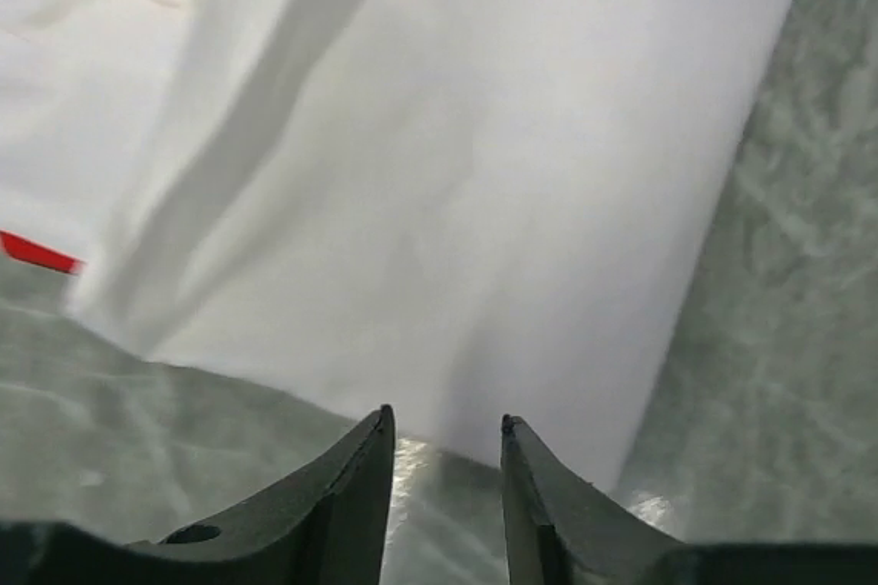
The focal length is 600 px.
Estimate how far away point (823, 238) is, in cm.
23.6
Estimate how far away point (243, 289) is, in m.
0.247
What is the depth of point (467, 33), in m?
0.247
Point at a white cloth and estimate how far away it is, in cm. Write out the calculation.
Pixel: (422, 198)
Opposite edges: (176, 81), (700, 242)
Apparent size = √((700 - 176)² + (242 - 81)²) = 548 px
True size ≈ 22.7 cm
Depth = focal length × true size / apparent size = 600 × 22.7 / 548 = 24.9 cm
